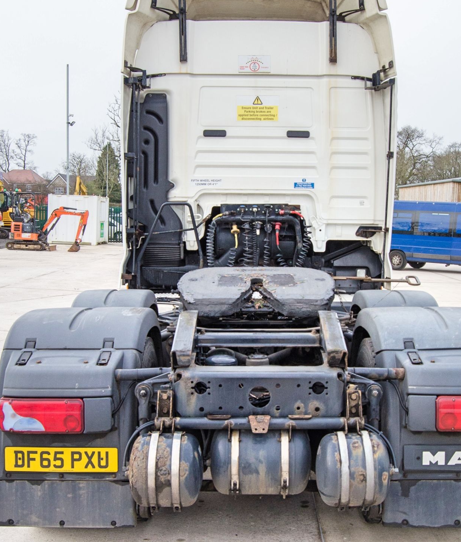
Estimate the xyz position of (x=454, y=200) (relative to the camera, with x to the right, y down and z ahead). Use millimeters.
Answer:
(13230, -4158, 34691)

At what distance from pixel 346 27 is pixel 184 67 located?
139 cm

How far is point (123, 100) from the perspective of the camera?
4707 mm

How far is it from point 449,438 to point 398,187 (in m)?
41.3

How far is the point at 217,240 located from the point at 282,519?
93.5 inches

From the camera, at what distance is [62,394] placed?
2.68 meters

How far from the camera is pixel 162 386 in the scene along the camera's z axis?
2.73 metres

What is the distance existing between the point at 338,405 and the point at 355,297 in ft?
4.40

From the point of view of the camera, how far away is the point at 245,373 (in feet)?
8.69

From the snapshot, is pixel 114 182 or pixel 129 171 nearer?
pixel 129 171

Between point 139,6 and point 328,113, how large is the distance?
172 cm

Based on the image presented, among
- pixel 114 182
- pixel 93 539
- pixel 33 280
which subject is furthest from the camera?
pixel 114 182

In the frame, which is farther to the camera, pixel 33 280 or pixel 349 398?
pixel 33 280

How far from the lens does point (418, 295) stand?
4.06 meters

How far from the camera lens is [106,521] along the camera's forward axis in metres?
2.74

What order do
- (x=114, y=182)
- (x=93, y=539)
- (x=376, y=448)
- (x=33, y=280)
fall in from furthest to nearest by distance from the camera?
(x=114, y=182), (x=33, y=280), (x=93, y=539), (x=376, y=448)

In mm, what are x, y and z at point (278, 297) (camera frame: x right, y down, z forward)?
(266, 146, 3334)

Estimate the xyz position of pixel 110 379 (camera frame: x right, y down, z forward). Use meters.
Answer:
(-0.53, 0.48, 2.71)

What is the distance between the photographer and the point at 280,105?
16.1 feet

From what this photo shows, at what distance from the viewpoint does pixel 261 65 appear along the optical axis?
4.88 m

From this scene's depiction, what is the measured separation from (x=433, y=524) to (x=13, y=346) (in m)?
2.07

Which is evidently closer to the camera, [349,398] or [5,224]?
[349,398]

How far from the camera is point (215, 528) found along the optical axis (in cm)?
312
